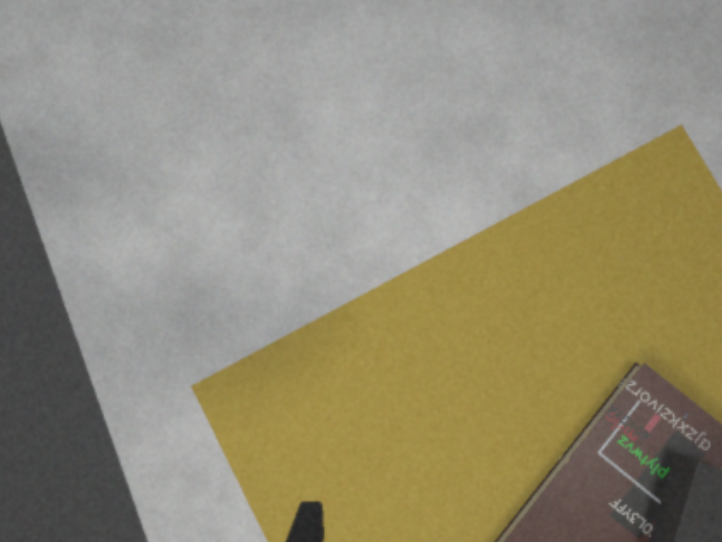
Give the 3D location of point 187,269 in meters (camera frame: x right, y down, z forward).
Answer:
(-0.121, -0.001, 0.394)

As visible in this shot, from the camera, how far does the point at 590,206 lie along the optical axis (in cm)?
38.6

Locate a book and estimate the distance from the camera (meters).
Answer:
(622, 498), 0.351 meters

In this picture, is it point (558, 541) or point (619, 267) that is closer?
point (558, 541)

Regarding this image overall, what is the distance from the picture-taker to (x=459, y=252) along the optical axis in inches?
15.21

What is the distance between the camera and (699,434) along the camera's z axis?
353 mm

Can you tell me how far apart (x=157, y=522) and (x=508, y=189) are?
329 millimetres

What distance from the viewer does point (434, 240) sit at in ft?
1.275

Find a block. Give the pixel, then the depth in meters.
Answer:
(690,527), 0.323 meters

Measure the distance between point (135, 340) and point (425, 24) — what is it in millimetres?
303

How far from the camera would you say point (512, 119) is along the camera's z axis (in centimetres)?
39.5

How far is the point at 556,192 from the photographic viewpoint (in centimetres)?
38.8

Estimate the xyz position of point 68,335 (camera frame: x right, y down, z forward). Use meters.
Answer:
(-0.606, 0.134, 1.173)

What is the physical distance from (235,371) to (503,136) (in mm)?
247

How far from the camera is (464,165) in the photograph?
0.393 meters

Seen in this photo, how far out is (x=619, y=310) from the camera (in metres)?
0.377

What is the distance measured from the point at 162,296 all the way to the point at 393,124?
20.1cm
